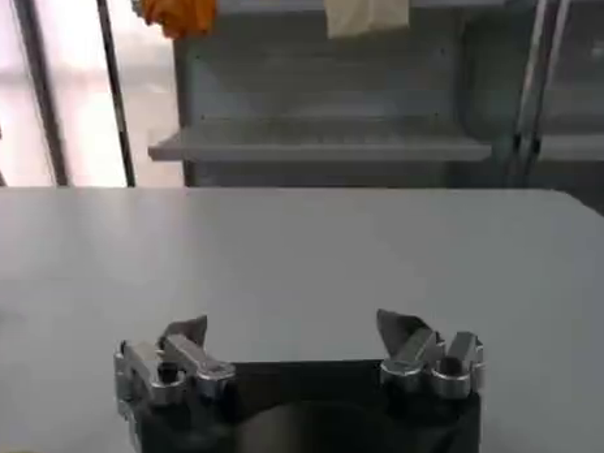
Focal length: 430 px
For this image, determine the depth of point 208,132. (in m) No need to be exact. 1.3 meters.
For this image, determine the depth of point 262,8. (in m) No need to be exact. 1.0 meters.
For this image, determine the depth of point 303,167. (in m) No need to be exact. 1.5 meters.
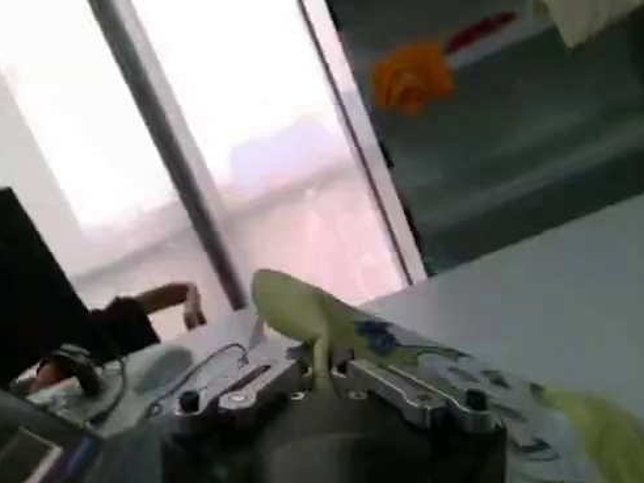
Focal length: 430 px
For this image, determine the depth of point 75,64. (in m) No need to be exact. 1.6 meters.
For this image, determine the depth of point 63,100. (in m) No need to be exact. 1.7 meters.
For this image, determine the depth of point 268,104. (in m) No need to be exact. 1.7 meters.
